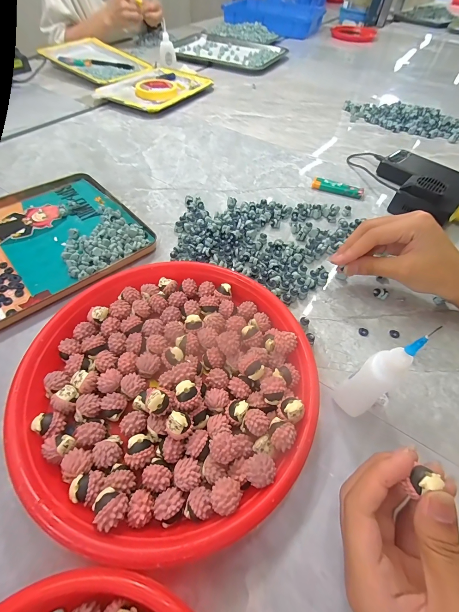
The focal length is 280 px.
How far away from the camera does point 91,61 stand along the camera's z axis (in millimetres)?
769

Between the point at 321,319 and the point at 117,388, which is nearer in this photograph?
the point at 117,388

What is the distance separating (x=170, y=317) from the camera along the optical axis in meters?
0.265

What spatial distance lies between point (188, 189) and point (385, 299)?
321 millimetres

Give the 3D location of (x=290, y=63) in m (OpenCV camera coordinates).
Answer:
(0.202, -0.804, 0.911)

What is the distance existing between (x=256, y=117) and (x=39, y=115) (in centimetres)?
48.6

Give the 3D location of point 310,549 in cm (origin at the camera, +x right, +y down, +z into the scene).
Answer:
(5.3, 16.0, 18.1)

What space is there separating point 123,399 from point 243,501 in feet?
0.379

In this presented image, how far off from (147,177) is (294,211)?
0.246 meters

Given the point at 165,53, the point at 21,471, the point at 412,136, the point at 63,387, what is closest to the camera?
the point at 21,471

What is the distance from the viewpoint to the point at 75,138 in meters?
0.524

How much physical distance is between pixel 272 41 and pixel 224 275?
1.220 meters

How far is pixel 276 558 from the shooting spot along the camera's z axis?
17.8 cm

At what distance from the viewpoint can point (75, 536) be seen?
16.1 cm

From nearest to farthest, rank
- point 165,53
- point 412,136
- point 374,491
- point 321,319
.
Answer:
1. point 374,491
2. point 321,319
3. point 412,136
4. point 165,53

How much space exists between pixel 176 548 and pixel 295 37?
61.77 inches

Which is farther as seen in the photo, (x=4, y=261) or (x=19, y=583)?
(x=4, y=261)

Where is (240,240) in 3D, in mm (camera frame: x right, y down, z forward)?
(14, -84, 351)

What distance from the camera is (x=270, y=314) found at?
10.66 inches

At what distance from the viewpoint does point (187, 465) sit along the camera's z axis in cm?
19.1

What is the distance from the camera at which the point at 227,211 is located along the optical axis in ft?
1.261

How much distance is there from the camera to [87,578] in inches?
5.92
